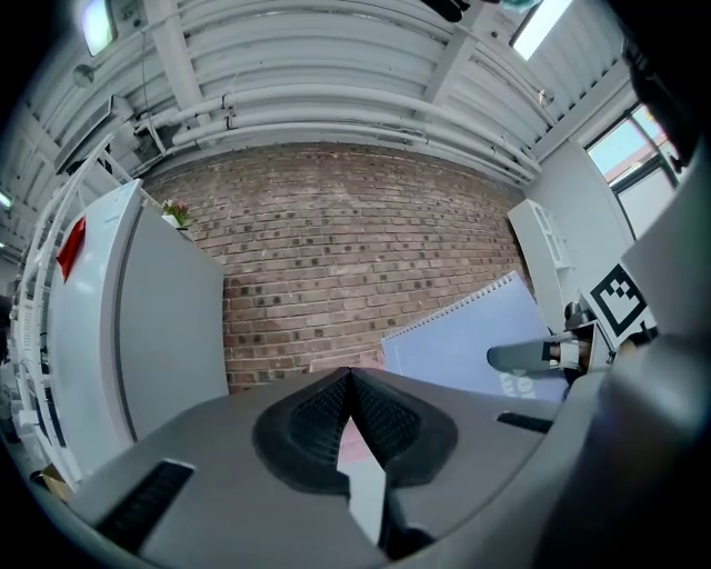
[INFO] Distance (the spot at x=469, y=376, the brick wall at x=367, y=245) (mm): 805
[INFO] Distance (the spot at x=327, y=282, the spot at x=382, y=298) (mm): 292
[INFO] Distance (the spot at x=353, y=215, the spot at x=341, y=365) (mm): 813
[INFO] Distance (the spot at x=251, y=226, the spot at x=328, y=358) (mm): 806
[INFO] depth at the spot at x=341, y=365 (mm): 737
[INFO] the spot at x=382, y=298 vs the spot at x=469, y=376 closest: spot at x=469, y=376
